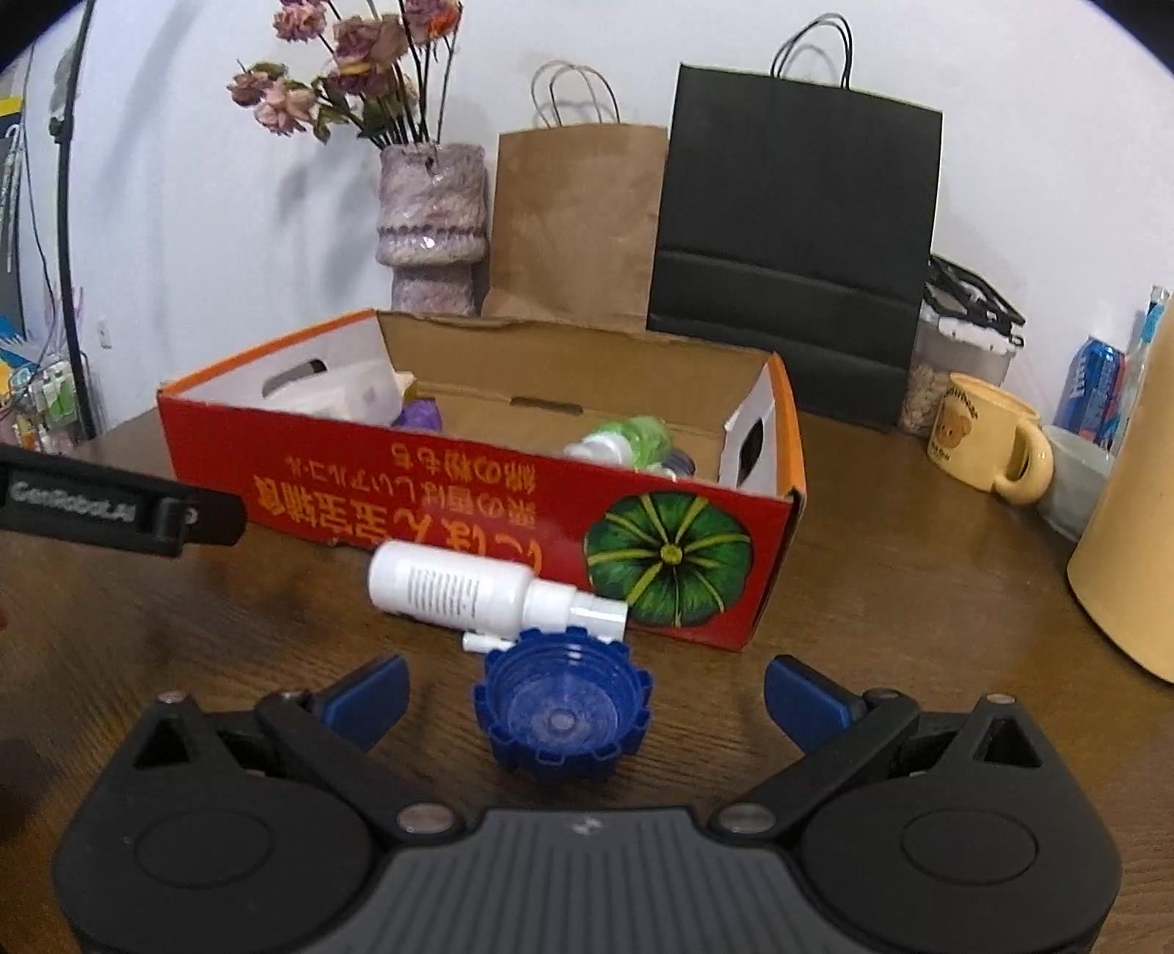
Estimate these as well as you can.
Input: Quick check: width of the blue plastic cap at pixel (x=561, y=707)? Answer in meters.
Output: approximately 0.045 m
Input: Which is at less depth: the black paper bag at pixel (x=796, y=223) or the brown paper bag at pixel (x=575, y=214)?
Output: the black paper bag
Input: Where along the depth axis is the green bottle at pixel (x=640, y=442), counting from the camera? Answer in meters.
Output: approximately 0.260 m
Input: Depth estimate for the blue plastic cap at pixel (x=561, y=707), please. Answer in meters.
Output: approximately 0.140 m
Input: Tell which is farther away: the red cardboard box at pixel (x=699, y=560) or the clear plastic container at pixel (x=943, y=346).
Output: the clear plastic container
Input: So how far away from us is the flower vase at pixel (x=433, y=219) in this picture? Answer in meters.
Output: approximately 0.513 m
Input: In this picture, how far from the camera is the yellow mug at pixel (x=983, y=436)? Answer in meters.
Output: approximately 0.359 m
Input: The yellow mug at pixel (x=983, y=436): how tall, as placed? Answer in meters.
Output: approximately 0.077 m
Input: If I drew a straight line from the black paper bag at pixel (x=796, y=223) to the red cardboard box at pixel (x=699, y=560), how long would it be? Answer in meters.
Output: approximately 0.392 m
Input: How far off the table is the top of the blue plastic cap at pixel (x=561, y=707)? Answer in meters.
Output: approximately 0.040 m
